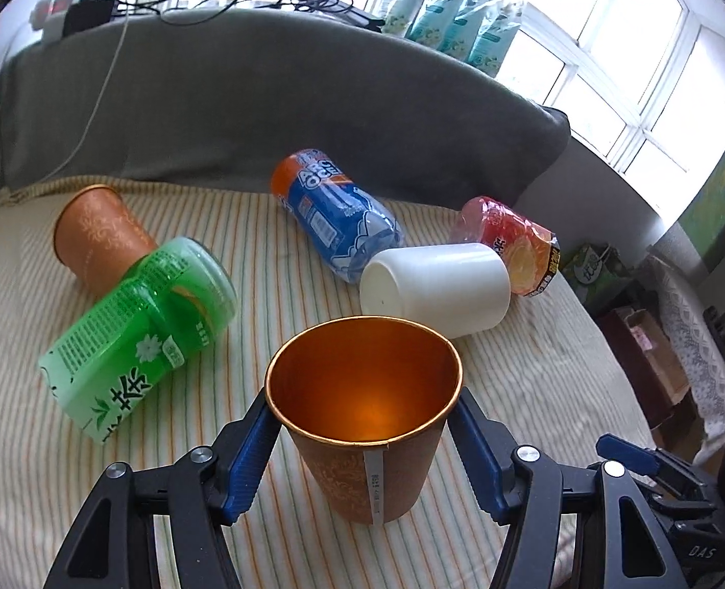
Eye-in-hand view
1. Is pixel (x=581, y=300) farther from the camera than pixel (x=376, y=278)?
yes
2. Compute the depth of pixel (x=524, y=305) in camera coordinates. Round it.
around 0.32 meters
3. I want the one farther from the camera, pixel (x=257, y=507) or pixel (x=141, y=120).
pixel (x=141, y=120)
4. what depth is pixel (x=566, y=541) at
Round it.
around 0.15 meters
